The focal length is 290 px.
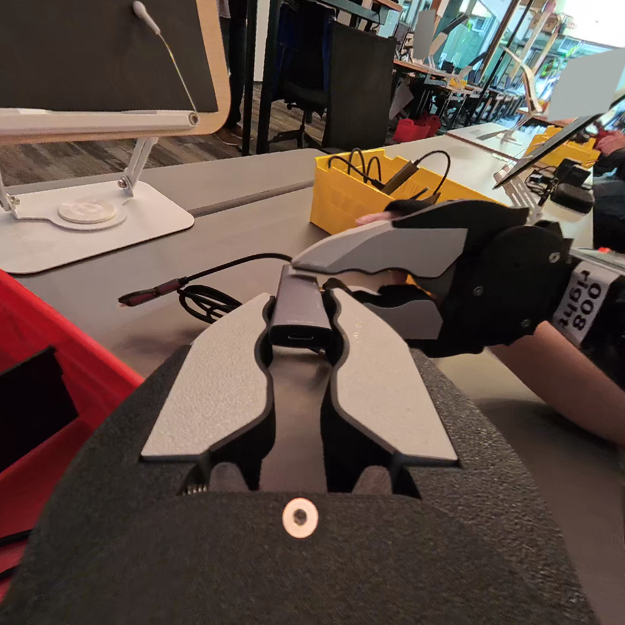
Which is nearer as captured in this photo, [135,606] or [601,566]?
[135,606]

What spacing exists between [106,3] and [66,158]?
92.78 inches

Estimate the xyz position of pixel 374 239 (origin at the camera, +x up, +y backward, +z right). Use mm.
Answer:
(38, -150, 31)

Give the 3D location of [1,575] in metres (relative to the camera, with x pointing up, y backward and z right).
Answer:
(-0.135, -0.141, -0.159)

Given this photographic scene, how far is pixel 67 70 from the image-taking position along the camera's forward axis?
23.6 cm

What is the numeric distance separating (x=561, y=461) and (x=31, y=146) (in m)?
2.97

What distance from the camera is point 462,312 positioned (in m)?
0.17

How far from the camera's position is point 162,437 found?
6.4cm

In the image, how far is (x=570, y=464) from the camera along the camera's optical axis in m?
0.28

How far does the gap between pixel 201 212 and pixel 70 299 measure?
23.6cm

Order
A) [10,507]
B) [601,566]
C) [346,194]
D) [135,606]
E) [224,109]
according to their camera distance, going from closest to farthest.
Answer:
[135,606], [10,507], [601,566], [224,109], [346,194]

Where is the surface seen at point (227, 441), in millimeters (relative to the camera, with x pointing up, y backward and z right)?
(-29, -64, -19)

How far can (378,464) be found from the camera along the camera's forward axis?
0.07 m

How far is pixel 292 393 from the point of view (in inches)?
10.46

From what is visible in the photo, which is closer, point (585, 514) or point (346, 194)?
point (585, 514)

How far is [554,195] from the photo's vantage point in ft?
3.77

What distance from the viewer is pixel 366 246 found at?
15.1cm

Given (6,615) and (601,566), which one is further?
(601,566)

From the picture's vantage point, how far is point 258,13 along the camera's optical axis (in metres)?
3.94

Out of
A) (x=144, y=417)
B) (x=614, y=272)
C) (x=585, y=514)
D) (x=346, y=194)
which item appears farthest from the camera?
(x=346, y=194)

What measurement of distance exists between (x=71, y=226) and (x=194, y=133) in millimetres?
187

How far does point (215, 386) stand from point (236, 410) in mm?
11

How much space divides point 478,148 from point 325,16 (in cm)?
198.7
